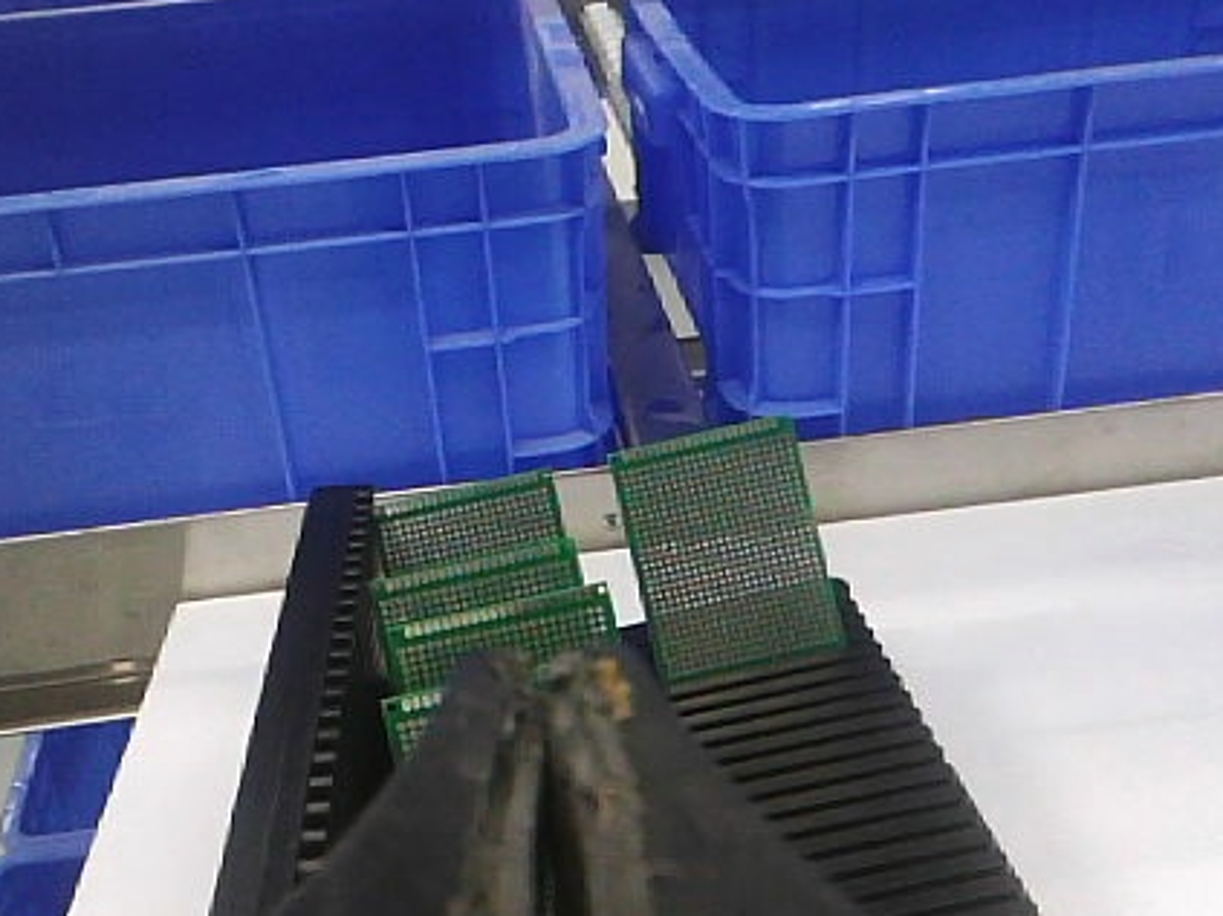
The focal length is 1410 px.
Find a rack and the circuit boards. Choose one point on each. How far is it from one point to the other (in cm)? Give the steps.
Rack: at (886, 804), depth ≈ 37.2 cm
Circuit boards: at (727, 550), depth ≈ 44.5 cm
Offset across the image ≈ 6.7 cm
Depth offset = 44.5 − 37.2 = 7.3 cm
Total distance = √(offset across the image² + depth offset²) = √(6.7² + 7.3²) = 9.9 cm
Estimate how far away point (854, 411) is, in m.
0.605
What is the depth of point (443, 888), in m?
0.081
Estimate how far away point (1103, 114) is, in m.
0.548
